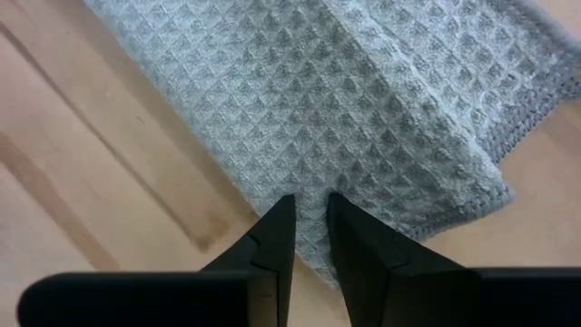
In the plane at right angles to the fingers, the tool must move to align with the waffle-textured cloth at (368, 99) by one centimetre right and four centimetres up.
